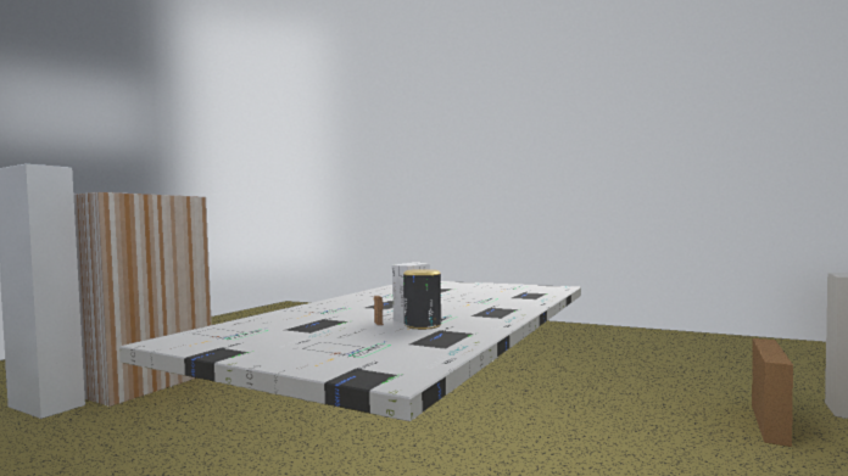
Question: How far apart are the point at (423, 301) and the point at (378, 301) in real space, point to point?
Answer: About 10 cm

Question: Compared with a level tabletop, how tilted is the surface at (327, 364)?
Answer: About 0°

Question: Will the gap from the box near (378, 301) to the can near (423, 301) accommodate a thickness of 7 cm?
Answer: No

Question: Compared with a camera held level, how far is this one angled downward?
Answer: About 2°

